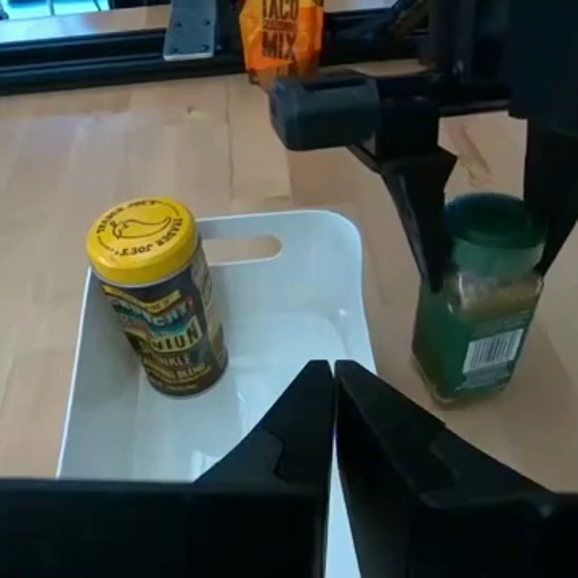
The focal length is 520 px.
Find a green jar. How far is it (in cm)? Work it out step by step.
Position in the image: (472, 323)
Opposite edges: (442, 287), (532, 316)
Span in pixels = √((532 − 442)² + (316 − 287)²) = 95 px
Physical span ≈ 4.4 cm
Distance = focal length × physical span / span in pixels = 520 × 4.4 / 95 = 24.1 cm
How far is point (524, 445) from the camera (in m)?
0.27
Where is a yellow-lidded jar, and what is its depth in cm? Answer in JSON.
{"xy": [143, 243], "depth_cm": 21.7}
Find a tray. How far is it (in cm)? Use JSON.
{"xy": [146, 435], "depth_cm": 28.2}
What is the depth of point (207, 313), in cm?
26.0
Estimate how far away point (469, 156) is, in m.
0.42
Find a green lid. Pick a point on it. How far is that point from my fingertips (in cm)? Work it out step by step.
Where the fingertips would meet: pixel (316, 385), depth ≈ 11.0 cm
Green lid: pixel (496, 233), depth ≈ 21.5 cm
Forward = object depth − fingertip depth = 21.5 − 11.0 = 10.5 cm
Right of the fingertips ≈ 8.5 cm
Down from the fingertips ≈ -4.4 cm
Distance = √(forward² + right² + down²) = √(10.5² + 8.5² + (-4.4)²) = 14.2 cm
